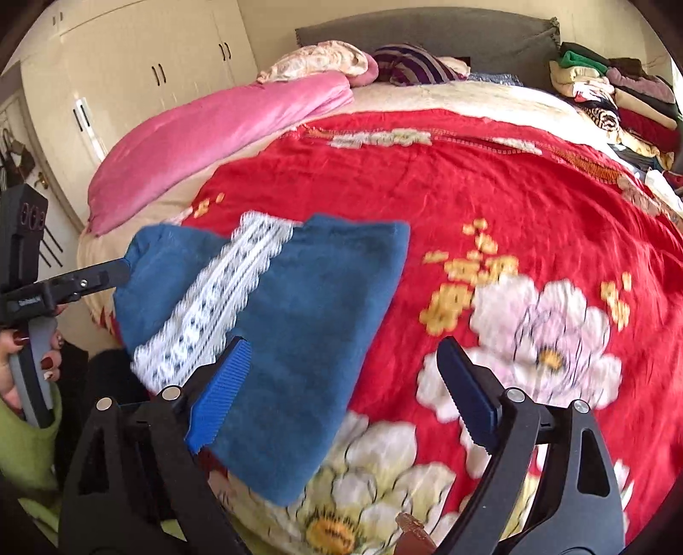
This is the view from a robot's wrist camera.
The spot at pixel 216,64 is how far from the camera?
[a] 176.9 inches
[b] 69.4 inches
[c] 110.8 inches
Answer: b
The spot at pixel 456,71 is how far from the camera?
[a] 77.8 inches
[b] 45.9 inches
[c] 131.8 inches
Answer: b
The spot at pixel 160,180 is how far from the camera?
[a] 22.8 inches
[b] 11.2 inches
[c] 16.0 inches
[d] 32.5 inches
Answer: a
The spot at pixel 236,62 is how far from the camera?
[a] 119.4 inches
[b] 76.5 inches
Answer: b
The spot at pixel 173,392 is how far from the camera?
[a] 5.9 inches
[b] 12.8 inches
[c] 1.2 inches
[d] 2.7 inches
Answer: d
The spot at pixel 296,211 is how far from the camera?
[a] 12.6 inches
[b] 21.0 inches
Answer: a
